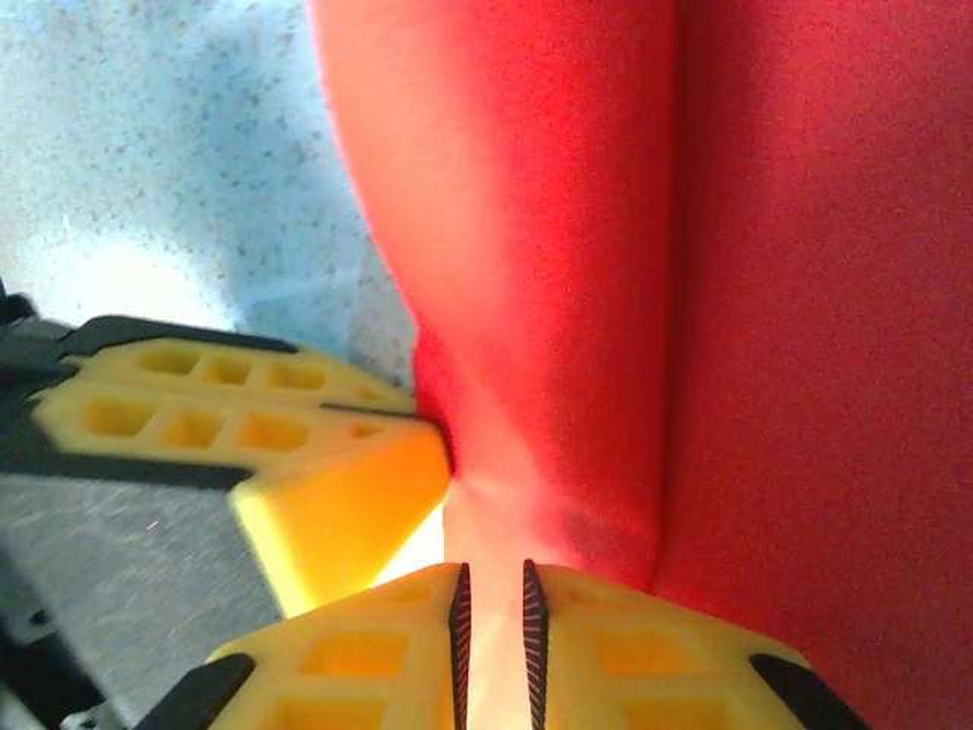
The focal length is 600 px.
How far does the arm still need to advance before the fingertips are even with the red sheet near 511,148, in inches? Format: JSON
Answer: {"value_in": 0.7}
